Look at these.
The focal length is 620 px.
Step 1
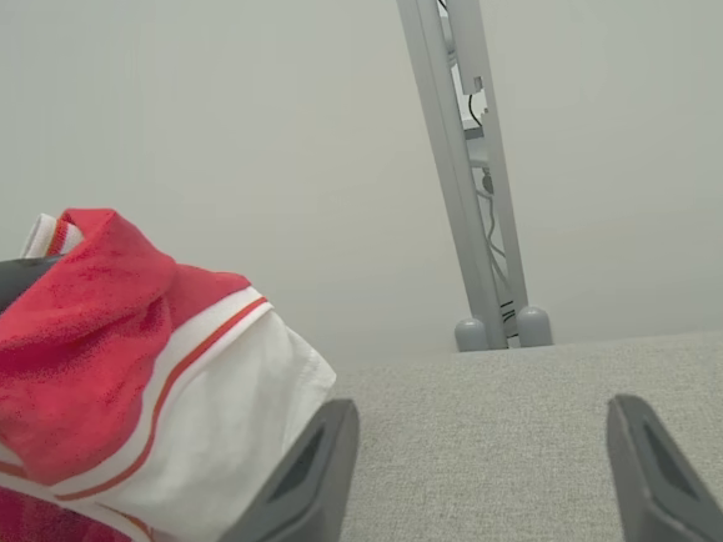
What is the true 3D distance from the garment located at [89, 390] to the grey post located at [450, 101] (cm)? 51.8 cm.
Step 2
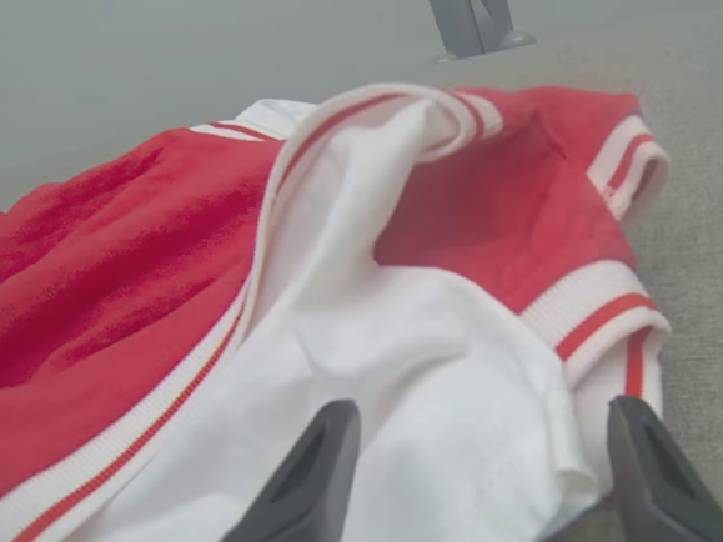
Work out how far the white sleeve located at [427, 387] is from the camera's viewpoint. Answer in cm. 11.0 cm.
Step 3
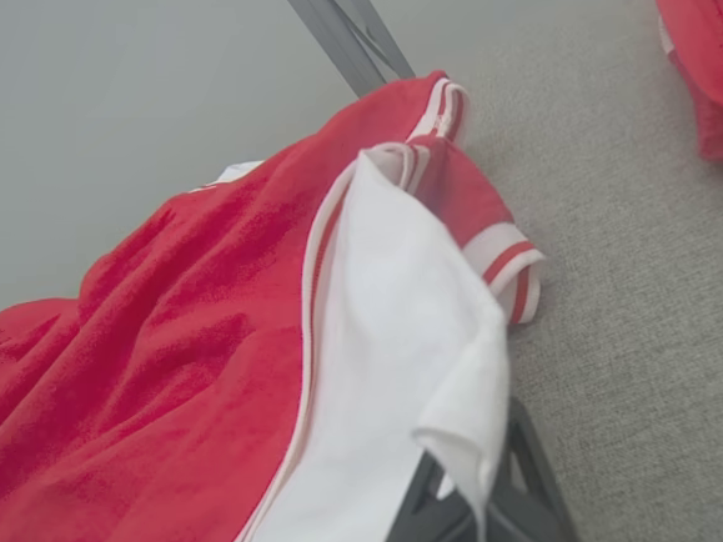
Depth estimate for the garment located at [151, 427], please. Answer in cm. 23.7 cm.
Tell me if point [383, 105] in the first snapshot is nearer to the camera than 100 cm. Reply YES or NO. YES.
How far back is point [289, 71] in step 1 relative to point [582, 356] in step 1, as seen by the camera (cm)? 28.6 cm.
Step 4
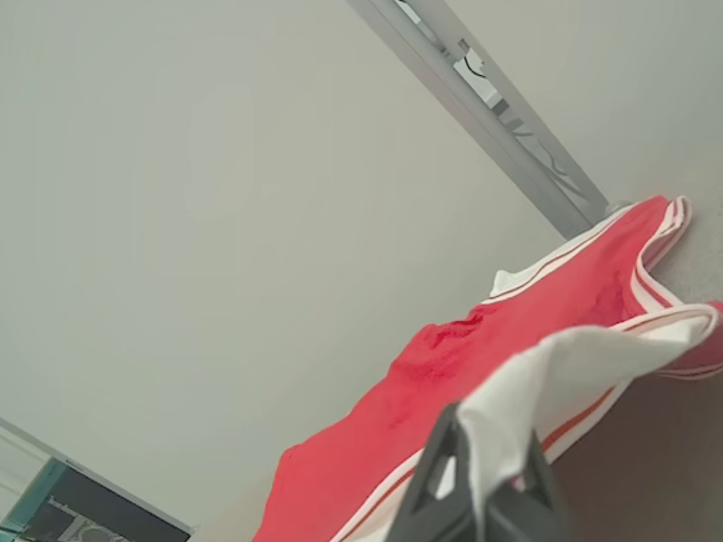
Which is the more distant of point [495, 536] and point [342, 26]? Point [342, 26].
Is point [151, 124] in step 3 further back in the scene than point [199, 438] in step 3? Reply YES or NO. YES.
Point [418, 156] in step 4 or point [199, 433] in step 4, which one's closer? Point [418, 156] in step 4.
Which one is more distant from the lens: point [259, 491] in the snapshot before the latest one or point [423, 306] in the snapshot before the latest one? Point [259, 491] in the snapshot before the latest one.
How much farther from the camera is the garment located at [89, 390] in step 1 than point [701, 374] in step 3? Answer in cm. 5.5 cm.
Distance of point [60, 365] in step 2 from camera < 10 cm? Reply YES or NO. NO.
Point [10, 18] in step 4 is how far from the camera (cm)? 79.8 cm.
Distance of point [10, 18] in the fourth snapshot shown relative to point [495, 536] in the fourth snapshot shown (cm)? 89.5 cm.
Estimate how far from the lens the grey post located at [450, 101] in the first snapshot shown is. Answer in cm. 64.1 cm.
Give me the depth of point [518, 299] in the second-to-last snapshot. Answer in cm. 18.7 cm.
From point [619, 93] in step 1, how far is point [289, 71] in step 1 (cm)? 33.6 cm.
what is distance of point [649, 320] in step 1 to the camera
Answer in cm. 67.4 cm.
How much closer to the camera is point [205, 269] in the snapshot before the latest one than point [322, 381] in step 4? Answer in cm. 70.3 cm.
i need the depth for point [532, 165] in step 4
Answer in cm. 73.6 cm.
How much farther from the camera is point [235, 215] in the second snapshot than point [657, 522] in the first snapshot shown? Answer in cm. 11.9 cm.
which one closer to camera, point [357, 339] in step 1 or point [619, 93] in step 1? Point [619, 93] in step 1.
